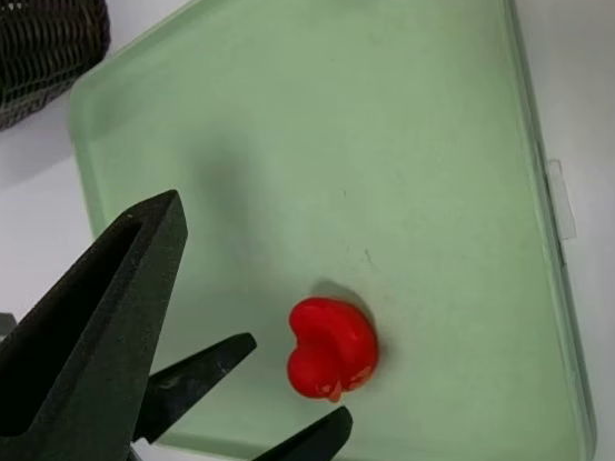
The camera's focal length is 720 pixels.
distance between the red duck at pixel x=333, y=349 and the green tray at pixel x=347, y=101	11.7 cm
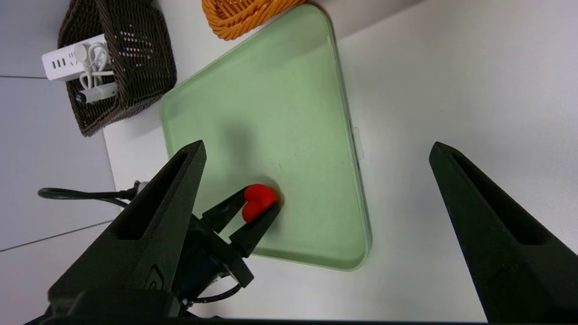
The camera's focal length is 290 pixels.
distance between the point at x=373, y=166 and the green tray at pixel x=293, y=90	12.0 cm
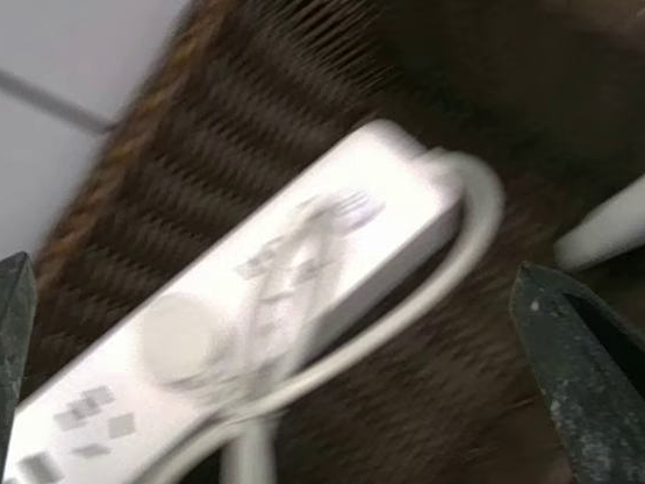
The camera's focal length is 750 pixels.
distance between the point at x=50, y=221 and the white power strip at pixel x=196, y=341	7.8 cm
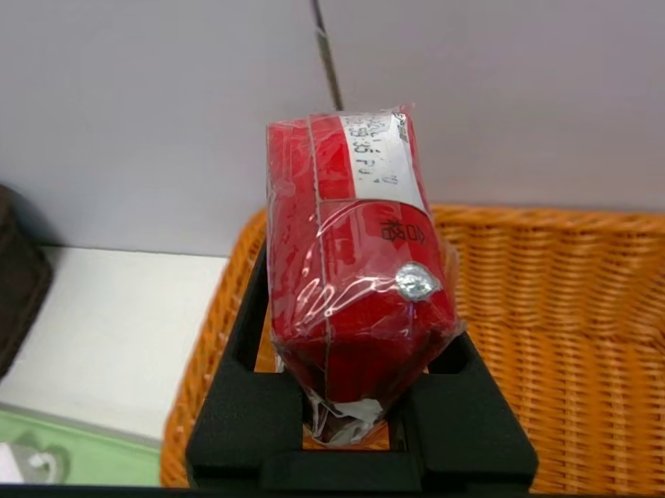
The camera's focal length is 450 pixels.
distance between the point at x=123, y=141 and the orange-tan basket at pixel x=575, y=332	32.5 cm
